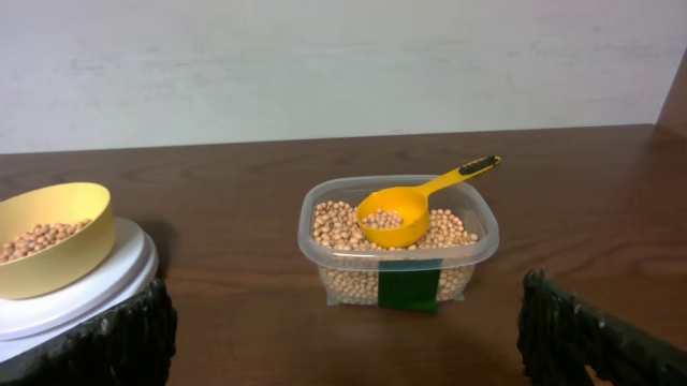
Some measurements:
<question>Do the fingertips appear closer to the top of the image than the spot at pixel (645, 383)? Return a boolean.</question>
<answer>true</answer>
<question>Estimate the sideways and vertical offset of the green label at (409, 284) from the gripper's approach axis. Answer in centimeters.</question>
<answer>right: 5.3 cm and down: 10.9 cm</answer>
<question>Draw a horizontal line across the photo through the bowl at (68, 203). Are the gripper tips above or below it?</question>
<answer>below</answer>
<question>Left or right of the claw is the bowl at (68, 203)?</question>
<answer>left</answer>
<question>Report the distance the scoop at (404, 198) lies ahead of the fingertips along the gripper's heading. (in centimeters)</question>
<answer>20.7 cm</answer>
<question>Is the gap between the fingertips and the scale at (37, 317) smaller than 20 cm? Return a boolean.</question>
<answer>false</answer>
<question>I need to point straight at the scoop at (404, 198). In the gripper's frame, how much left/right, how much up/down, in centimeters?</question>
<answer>right: 5.5 cm and down: 6.4 cm</answer>
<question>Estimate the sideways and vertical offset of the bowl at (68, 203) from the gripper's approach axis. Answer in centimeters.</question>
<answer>left: 26.3 cm and down: 7.7 cm</answer>
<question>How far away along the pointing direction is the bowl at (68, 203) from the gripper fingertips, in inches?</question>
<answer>8.8 in</answer>
